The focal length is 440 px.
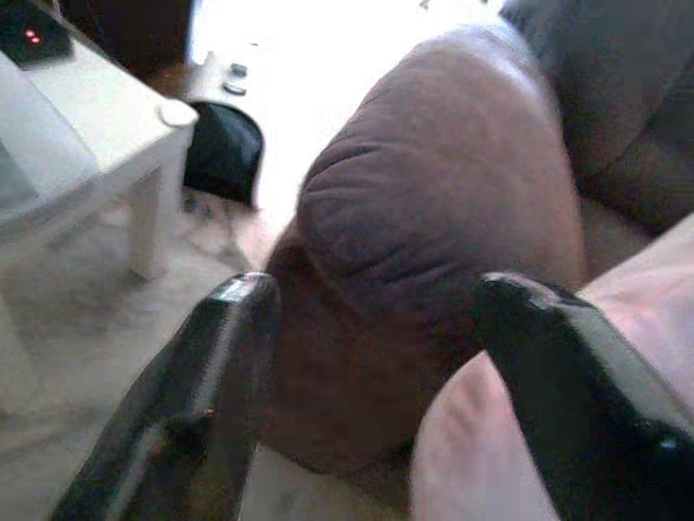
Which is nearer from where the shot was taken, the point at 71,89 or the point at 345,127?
the point at 345,127

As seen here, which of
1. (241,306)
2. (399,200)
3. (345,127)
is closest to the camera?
(241,306)

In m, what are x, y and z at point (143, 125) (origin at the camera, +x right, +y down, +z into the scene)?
(-0.249, -0.162, 0.530)

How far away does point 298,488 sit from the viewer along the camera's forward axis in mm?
780

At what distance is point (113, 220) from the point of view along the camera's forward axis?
87.7cm

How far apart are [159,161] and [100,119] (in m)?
0.080

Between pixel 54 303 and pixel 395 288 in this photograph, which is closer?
pixel 395 288

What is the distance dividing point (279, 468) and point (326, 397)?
38.6cm

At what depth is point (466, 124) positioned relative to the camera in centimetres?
34.3

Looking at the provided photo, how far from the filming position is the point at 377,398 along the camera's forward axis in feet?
1.444

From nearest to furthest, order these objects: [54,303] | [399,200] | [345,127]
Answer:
[399,200], [345,127], [54,303]

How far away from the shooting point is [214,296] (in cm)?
8.3

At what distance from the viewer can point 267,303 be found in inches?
3.67

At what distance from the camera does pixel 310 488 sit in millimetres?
789

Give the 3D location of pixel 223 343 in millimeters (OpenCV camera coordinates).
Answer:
(-20, 13, 69)

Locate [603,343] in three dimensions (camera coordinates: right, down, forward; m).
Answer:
(0.040, 0.013, 0.069)

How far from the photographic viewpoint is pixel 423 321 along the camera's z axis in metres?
0.288

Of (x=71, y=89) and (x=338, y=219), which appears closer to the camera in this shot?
(x=338, y=219)

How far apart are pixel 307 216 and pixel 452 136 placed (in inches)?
4.92

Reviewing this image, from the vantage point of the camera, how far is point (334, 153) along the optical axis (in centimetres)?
31.1

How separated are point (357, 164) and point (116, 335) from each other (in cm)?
67.8

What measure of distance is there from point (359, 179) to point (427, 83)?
5.72 inches

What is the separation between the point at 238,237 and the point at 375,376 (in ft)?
2.037
